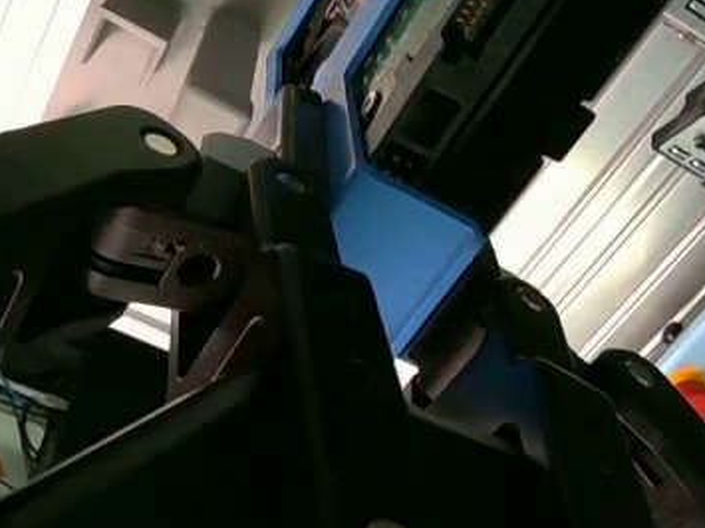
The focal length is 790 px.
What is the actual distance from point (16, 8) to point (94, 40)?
64mm

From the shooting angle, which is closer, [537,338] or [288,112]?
[537,338]

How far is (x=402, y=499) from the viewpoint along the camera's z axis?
7.3cm

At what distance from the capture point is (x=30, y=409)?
4.639 feet

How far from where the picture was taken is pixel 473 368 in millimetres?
124

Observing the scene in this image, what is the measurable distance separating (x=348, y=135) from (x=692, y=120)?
0.250m

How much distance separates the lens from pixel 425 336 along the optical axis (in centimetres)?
13.9

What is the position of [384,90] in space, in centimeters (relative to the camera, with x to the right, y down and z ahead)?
(0.6, -3.2, 14.3)

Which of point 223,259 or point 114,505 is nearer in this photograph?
point 114,505

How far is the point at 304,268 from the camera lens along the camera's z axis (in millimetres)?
95

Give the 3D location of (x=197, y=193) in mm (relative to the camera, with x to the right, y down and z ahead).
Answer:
(-22, -10, 112)

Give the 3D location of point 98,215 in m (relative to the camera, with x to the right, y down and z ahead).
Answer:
(-0.032, -0.006, 0.098)

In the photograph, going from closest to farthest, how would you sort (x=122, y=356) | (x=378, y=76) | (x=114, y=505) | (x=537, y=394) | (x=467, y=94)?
(x=114, y=505), (x=537, y=394), (x=467, y=94), (x=378, y=76), (x=122, y=356)

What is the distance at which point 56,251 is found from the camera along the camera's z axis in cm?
10.0

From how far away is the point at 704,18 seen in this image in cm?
27.2

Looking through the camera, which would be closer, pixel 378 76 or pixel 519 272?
pixel 378 76

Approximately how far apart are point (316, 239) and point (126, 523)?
0.168 feet

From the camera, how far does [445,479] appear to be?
0.085 m

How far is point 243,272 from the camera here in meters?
0.112

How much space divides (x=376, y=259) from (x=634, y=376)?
44 mm

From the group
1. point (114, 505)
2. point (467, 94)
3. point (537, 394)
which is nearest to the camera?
point (114, 505)

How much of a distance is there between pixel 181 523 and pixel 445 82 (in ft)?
0.278

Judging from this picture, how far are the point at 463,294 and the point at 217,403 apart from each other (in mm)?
65
